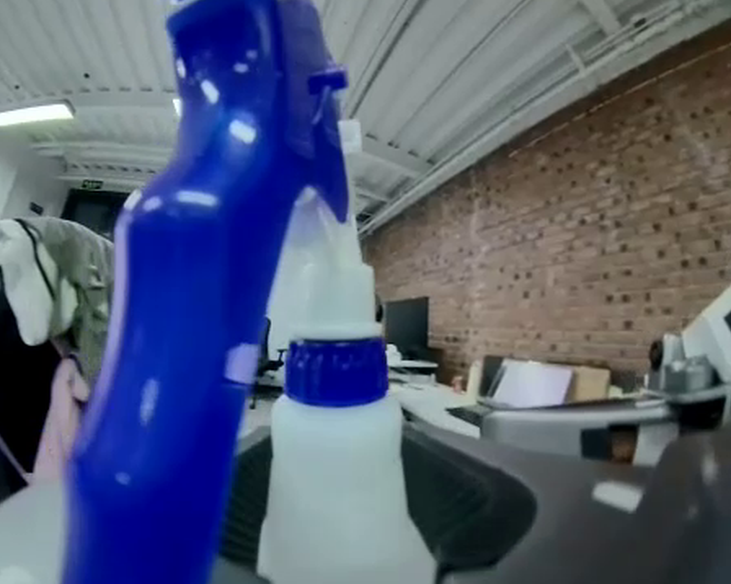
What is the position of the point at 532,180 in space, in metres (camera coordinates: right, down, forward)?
(1.025, -0.674, 1.328)

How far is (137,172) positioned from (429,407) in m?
3.625

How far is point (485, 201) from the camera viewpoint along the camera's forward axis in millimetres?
1648

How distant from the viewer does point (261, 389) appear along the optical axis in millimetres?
2539

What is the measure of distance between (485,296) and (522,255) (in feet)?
1.124

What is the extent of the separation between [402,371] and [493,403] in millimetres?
705

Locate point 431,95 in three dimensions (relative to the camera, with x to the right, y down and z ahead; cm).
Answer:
(52.6, -143.8, 156.0)

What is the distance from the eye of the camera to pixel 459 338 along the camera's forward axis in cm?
166.3

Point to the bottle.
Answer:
(335, 532)

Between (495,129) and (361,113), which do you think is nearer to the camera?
(495,129)

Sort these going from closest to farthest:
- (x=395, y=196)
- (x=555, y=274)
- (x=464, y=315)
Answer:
(x=555, y=274), (x=464, y=315), (x=395, y=196)

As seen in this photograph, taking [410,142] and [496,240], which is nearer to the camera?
[496,240]

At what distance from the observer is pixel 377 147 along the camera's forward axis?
2017 millimetres

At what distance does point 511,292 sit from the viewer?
1385 millimetres

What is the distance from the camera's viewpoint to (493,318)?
1461 mm

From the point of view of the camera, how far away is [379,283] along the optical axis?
2.784 meters

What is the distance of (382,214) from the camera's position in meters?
2.629

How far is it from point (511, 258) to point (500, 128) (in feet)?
2.872
